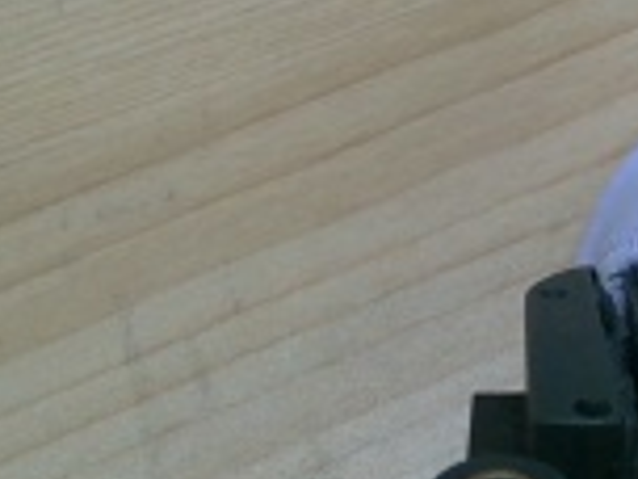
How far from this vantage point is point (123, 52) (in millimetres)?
166

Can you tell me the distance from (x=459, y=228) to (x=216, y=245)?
0.121 feet

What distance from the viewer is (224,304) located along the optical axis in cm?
13.9

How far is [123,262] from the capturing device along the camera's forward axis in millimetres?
147

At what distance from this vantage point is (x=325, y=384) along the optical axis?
129mm

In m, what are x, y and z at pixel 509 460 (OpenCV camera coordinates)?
(0.015, 0.018, 0.072)

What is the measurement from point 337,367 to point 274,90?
0.163 ft

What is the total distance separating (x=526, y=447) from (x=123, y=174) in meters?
0.09

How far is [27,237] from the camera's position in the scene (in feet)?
0.50

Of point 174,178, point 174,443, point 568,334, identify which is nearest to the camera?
point 568,334

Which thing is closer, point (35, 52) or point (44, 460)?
point (44, 460)

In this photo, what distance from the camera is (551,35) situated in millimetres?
146

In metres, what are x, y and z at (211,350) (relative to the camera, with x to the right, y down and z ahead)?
(-0.015, 0.016, 0.136)

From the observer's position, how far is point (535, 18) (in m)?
0.15

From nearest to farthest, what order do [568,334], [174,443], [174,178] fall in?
1. [568,334]
2. [174,443]
3. [174,178]

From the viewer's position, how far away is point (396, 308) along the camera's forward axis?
5.16 inches

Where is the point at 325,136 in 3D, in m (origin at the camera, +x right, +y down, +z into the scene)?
(0.002, -0.016, 0.148)

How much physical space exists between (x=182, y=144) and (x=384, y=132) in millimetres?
32

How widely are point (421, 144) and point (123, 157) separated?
1.88 inches

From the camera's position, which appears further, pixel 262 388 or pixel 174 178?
pixel 174 178

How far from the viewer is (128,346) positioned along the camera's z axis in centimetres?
14.0

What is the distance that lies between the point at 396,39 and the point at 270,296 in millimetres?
48
